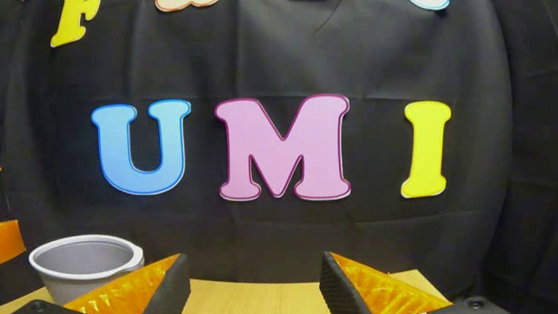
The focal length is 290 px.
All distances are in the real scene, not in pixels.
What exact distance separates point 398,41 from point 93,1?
2.632ft

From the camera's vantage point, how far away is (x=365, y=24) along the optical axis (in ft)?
1.763

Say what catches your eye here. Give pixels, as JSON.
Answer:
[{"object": "grey garbage bin", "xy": [83, 263]}]

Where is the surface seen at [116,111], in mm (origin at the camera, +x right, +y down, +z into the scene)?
(-372, -114, 550)

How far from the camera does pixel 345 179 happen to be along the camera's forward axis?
571 mm

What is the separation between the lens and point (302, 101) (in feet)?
1.814

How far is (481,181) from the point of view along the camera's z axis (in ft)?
1.896

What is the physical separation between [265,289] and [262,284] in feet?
0.080

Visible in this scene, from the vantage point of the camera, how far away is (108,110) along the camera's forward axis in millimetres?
550

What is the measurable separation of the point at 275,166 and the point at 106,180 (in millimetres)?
404

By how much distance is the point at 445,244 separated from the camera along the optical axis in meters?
0.596

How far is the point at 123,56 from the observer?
540 mm

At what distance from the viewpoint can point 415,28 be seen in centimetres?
53.9

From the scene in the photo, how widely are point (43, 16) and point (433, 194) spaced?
1237 mm

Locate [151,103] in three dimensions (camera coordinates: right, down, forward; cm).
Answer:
(-27.8, -13.1, 55.4)
